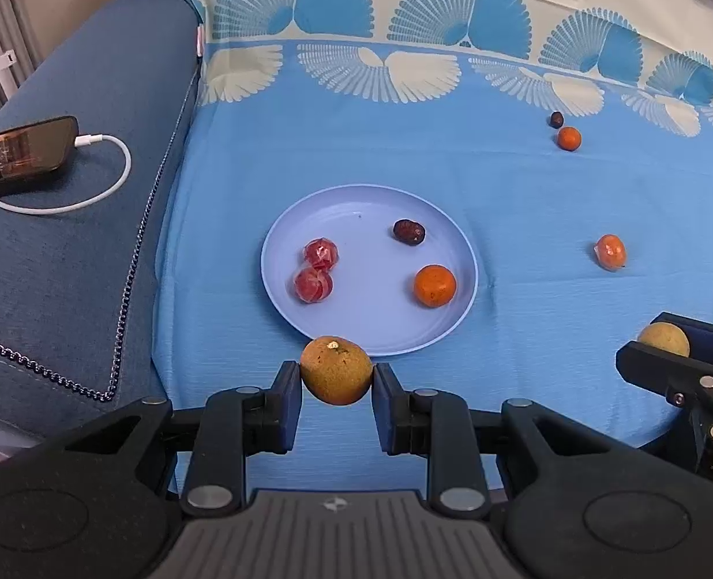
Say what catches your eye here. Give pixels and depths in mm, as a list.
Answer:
- speckled yellow-brown fruit (336, 369): 143 mm
- plate (293, 220): 412 mm
- dark date (409, 232): 413 mm
- wrapped orange (610, 250): 414 mm
- blue cloth (553, 206): 477 mm

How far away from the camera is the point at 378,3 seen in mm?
583

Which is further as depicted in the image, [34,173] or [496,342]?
[496,342]

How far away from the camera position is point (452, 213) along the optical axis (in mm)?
461

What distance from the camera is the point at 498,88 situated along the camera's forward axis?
62.5cm

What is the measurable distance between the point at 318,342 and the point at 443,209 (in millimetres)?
344

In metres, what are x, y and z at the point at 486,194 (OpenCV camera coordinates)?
(0.153, -0.111, 0.480)

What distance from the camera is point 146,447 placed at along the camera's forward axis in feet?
0.238

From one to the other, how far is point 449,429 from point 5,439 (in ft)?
1.006

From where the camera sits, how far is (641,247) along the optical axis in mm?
449

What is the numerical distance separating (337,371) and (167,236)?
318mm

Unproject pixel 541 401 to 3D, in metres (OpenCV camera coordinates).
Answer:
(0.159, 0.096, 0.334)

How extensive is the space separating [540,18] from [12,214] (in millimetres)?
824

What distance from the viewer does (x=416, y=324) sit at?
0.369 m

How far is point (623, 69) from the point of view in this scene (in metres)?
0.684

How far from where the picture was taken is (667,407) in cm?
33.1

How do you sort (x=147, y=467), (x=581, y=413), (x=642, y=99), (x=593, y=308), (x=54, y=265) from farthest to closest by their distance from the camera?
1. (x=642, y=99)
2. (x=593, y=308)
3. (x=581, y=413)
4. (x=54, y=265)
5. (x=147, y=467)

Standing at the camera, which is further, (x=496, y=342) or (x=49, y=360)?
(x=496, y=342)
